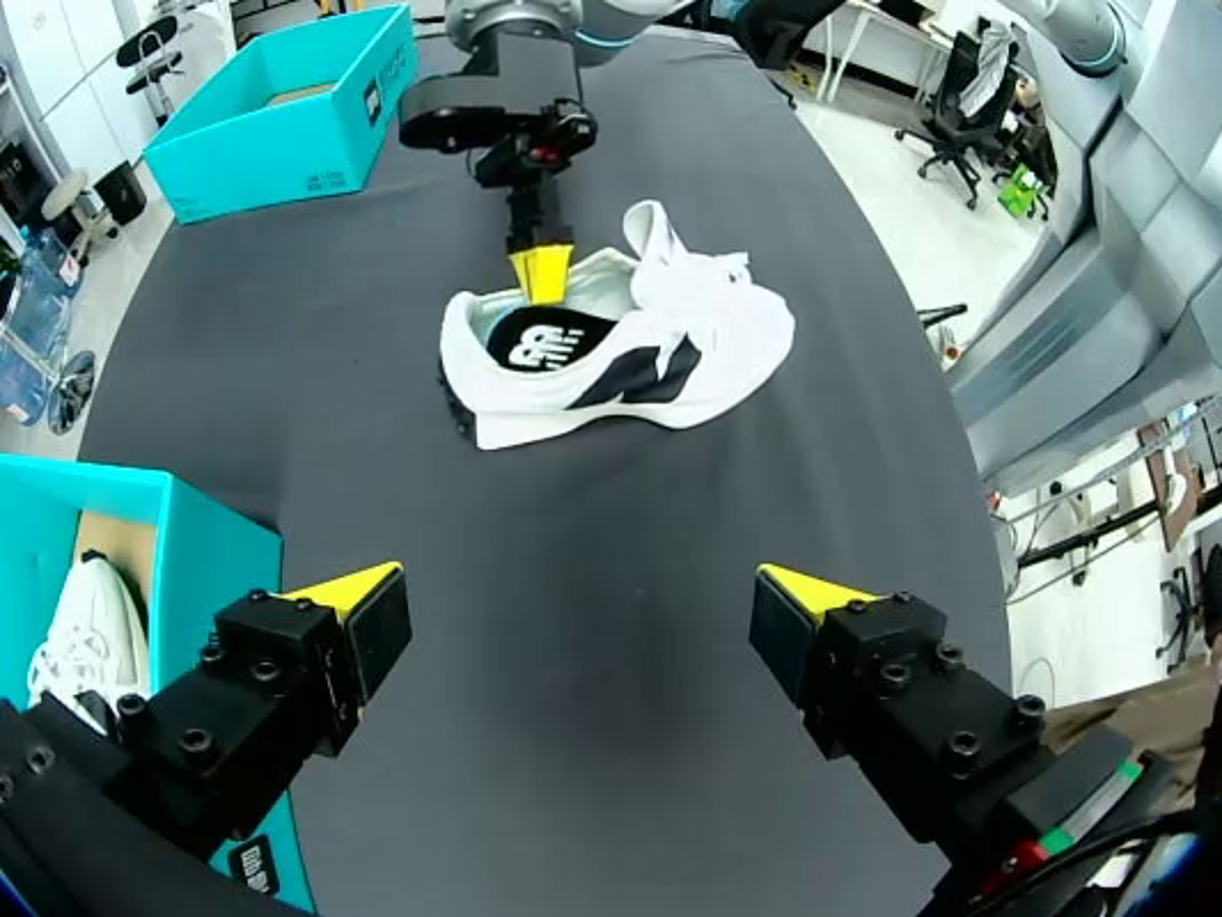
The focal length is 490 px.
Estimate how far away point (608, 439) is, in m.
0.38
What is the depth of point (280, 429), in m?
0.35
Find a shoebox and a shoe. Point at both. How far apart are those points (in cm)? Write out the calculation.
Shoebox: at (290, 124), depth ≈ 39.7 cm
Shoe: at (666, 338), depth ≈ 33.0 cm
Gap across the image ≈ 45.2 cm
Depth gap = 39.7 - 33.0 = 6.7 cm
Distance = sqrt(gap across the image^2 + depth gap^2) = sqrt(45.2^2 + 6.7^2) = 45.7 cm
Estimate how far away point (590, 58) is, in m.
0.35
